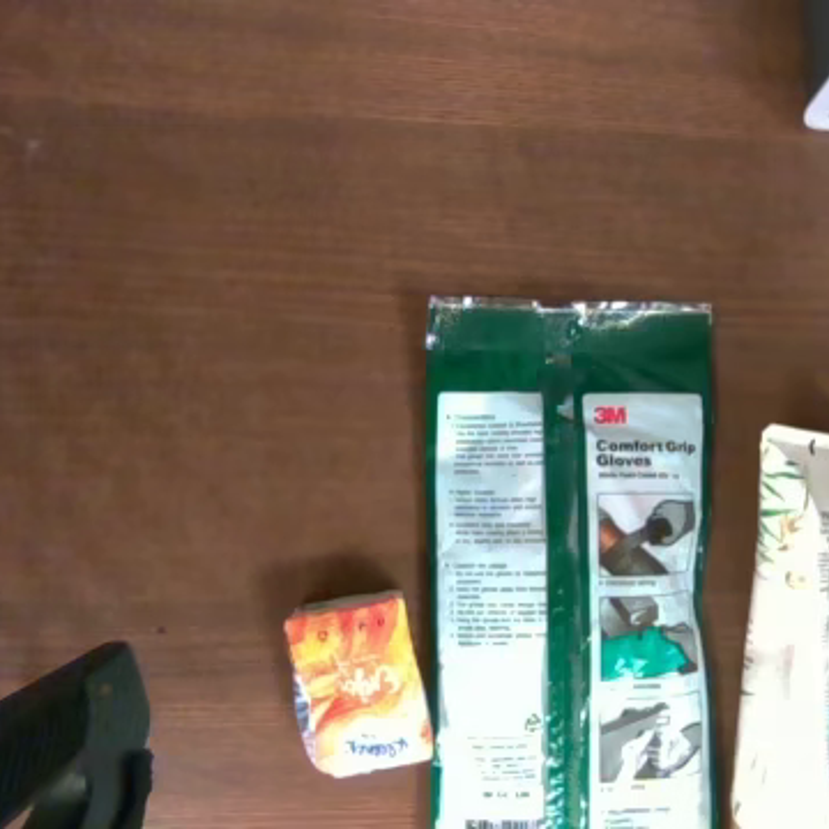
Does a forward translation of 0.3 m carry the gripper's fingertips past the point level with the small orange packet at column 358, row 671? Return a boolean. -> true
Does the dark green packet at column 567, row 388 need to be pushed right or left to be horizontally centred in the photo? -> left
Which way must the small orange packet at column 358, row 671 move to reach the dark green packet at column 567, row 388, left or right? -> right
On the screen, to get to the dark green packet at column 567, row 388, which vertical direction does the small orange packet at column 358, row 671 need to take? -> up
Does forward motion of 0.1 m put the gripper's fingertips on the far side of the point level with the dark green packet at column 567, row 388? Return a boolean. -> false
